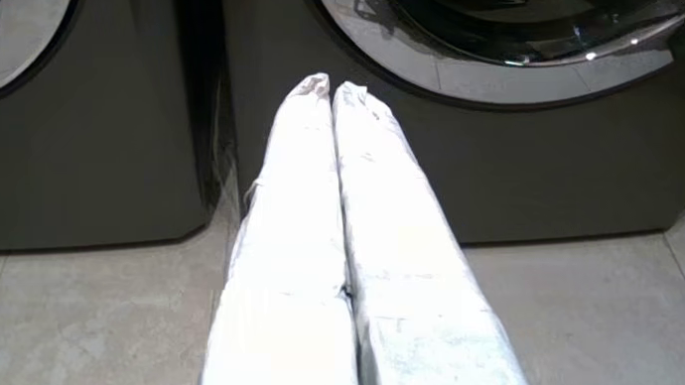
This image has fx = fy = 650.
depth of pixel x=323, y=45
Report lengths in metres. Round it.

0.69 m

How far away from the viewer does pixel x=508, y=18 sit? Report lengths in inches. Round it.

27 in

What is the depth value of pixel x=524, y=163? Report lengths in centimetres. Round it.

85 cm

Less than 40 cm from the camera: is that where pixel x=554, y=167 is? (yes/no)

no

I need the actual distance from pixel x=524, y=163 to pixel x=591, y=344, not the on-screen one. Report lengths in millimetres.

262 mm

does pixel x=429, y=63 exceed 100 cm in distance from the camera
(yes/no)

no

